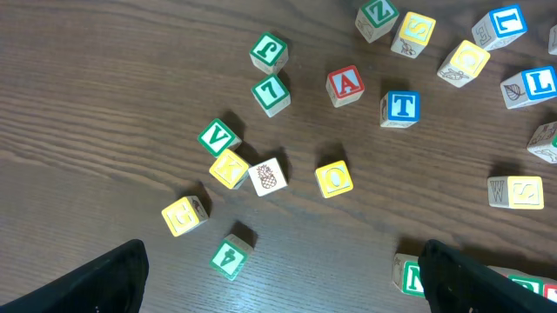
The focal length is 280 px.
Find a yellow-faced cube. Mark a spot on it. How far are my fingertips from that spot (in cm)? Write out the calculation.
Where the fingertips would meet: at (277, 256), depth ~ 9.5 cm
Yellow-faced cube: at (332, 174), depth ~ 27.4 cm
Ahead = object depth - fingertip depth = 27.4 - 9.5 = 17.9 cm
Right of the fingertips ~ 5.1 cm
Down from the fingertips ~ -1.7 cm
Distance = sqrt(ahead**2 + right**2 + down**2) = sqrt(17.9**2 + 5.1**2 + (-1.7)**2) = 18.7 cm
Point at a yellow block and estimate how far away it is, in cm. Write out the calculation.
Position in the image: (471, 56)
Edge pixels: (457, 50), (483, 66)
Size in the image = sqrt((483 - 457)**2 + (66 - 50)**2) = 31 px
Actual size ~ 2.9 cm
Depth = focal length * actual size / size in the image = 280 * 2.9 / 31 = 26.2 cm
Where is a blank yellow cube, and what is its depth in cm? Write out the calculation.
Position in the image: (184, 214)
Edge pixels: (167, 225), (202, 205)
Size in the image = sqrt((202 - 167)**2 + (225 - 205)**2) = 40 px
Actual size ~ 3.9 cm
Depth = focal length * actual size / size in the image = 280 * 3.9 / 40 = 27.3 cm
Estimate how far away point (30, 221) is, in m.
0.325
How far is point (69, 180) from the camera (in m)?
0.327
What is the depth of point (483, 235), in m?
0.286
